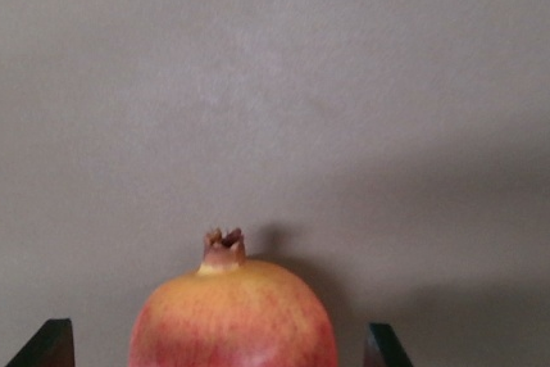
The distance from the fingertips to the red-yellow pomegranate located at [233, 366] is 0.019 m.
